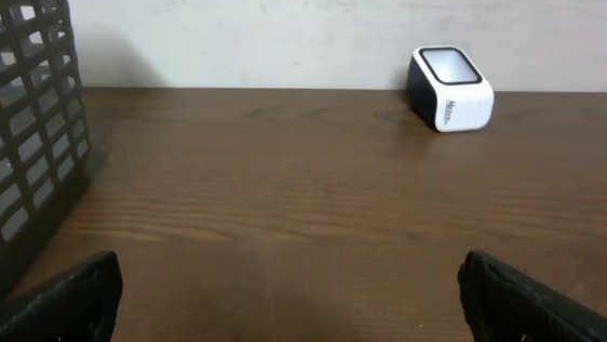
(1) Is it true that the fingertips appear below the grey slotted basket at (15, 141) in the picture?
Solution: yes
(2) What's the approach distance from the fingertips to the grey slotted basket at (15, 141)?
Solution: approx. 16.0 centimetres
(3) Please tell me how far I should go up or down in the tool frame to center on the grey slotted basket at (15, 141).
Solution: down: 3.6 centimetres
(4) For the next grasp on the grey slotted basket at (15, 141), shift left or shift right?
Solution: left
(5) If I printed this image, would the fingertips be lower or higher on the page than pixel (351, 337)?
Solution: higher
